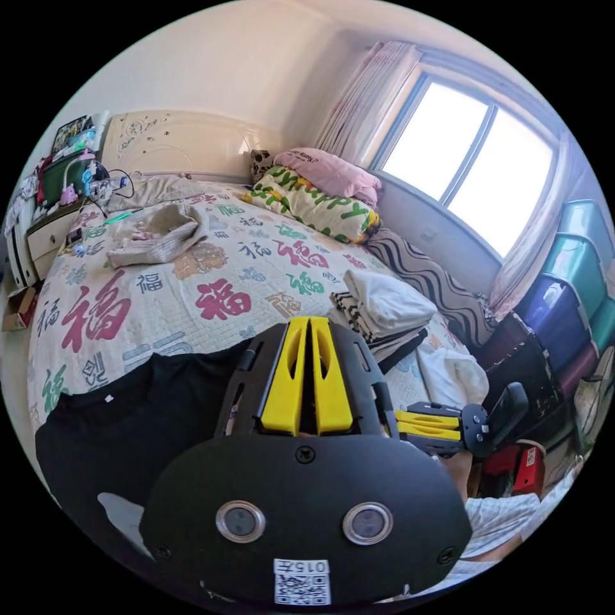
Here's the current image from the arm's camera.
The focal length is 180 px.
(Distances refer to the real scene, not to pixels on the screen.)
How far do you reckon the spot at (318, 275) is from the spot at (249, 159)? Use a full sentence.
The vector from the spot at (318, 275) to the spot at (249, 159) has a length of 1.63 meters.
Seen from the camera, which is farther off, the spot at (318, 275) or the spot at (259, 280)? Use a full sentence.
Looking at the spot at (318, 275) and the spot at (259, 280), the one further back is the spot at (318, 275).
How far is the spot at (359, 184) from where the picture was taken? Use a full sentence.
The depth of the spot at (359, 184) is 1.01 meters.
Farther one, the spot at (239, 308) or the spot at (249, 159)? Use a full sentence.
Checking the spot at (239, 308) against the spot at (249, 159), the farther from the camera turns out to be the spot at (249, 159).
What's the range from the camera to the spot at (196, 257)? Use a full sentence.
Measured from the camera, the spot at (196, 257) is 0.45 meters away.
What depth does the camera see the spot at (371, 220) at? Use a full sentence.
The spot at (371, 220) sits 1.02 meters from the camera.
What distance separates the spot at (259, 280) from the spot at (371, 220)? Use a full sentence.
distance from the spot at (259, 280) to the spot at (371, 220) is roughly 0.92 meters
